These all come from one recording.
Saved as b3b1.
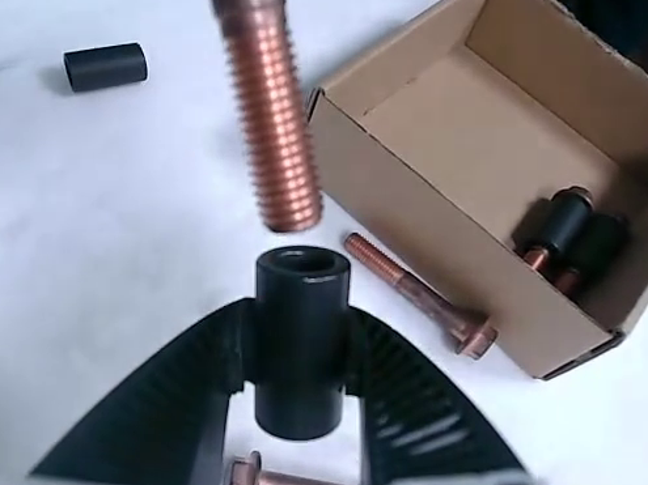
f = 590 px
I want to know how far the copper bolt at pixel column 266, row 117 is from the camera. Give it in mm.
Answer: Approx. 93 millimetres.
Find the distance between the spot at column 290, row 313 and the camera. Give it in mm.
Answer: Approx. 116 millimetres.
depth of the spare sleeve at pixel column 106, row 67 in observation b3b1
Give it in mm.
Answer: Approx. 268 millimetres.
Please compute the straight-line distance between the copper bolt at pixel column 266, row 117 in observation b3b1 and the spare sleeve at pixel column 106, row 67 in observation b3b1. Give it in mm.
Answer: Approx. 206 millimetres.
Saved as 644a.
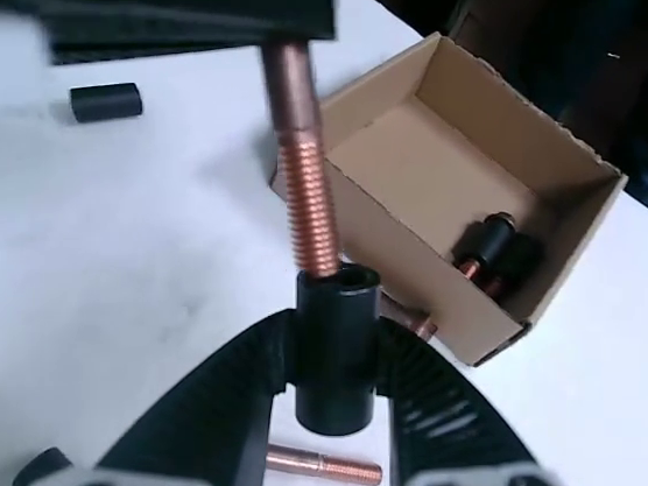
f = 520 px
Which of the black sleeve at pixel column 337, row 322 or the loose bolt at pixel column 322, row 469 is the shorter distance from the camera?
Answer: The black sleeve.
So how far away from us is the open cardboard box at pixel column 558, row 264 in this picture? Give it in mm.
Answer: Approx. 273 millimetres.
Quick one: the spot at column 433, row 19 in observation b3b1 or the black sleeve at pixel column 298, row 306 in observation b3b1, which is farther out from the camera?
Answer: The spot at column 433, row 19 in observation b3b1.
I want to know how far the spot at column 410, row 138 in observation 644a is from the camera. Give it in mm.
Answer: Approx. 361 millimetres.
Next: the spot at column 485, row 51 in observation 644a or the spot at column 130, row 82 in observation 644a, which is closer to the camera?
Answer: The spot at column 130, row 82 in observation 644a.
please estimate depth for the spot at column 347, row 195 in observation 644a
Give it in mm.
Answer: Approx. 264 millimetres.
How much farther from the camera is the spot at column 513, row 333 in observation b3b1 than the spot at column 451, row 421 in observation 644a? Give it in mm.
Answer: 158 millimetres.
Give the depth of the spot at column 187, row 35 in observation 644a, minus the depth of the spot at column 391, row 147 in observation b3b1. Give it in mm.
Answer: -205 millimetres.
